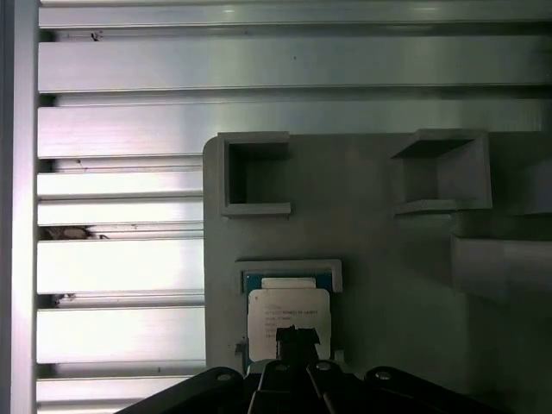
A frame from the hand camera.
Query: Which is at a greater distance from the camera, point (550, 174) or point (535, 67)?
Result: point (535, 67)
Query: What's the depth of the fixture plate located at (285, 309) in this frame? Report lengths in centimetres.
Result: 17.7 cm
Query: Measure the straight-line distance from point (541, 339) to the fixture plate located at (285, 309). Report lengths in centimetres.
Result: 14.9 cm
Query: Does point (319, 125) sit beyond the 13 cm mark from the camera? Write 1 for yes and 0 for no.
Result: 1
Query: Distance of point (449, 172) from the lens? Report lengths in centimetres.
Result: 18.2 cm
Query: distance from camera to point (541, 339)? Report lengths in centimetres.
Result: 19.3 cm
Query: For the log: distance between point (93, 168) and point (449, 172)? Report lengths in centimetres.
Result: 20.4 cm
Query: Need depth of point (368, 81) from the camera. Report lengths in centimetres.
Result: 20.4 cm
